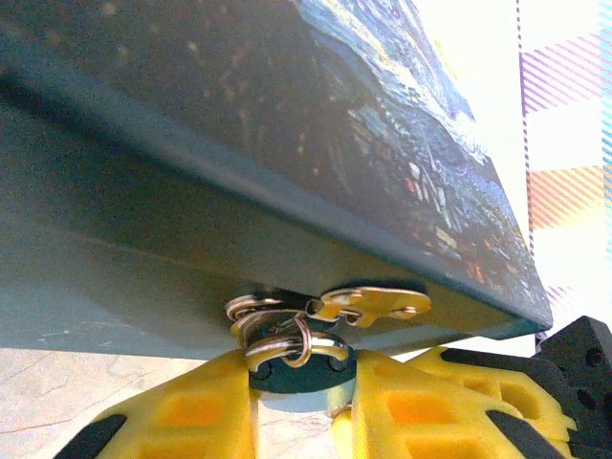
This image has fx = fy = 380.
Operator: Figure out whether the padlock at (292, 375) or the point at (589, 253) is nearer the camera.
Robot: the padlock at (292, 375)
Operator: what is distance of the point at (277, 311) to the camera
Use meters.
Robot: 0.079 meters from the camera.
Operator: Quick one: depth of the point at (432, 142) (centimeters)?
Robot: That's 8.2 centimeters.
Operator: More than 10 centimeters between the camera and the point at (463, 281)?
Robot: no
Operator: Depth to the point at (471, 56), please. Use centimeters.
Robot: About 37.1 centimeters.
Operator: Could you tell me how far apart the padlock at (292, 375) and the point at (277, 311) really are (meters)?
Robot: Straight line: 0.015 meters.
